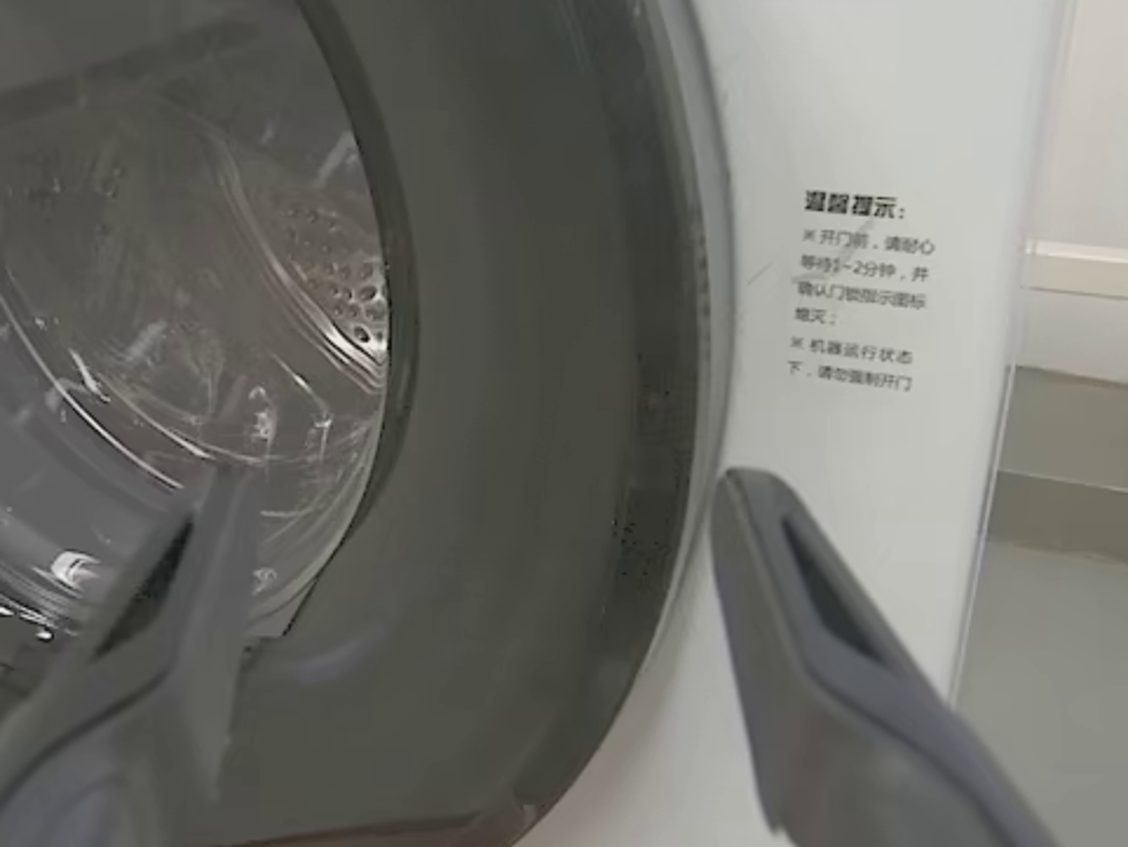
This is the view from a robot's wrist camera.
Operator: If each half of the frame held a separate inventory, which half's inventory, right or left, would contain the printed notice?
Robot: right
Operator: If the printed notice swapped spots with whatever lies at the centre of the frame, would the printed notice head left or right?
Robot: left
